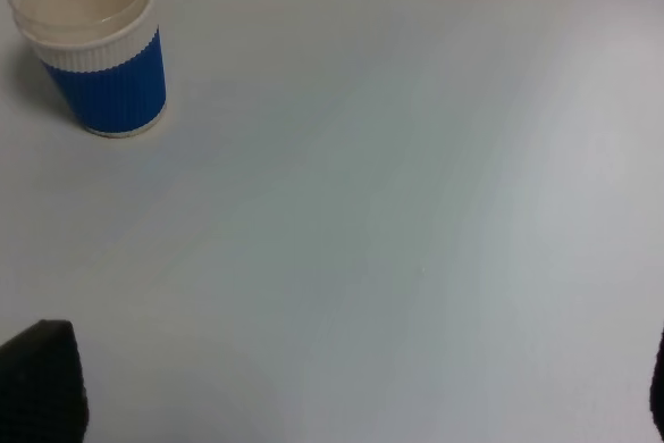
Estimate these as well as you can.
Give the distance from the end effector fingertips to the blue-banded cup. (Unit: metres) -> 0.304 meters
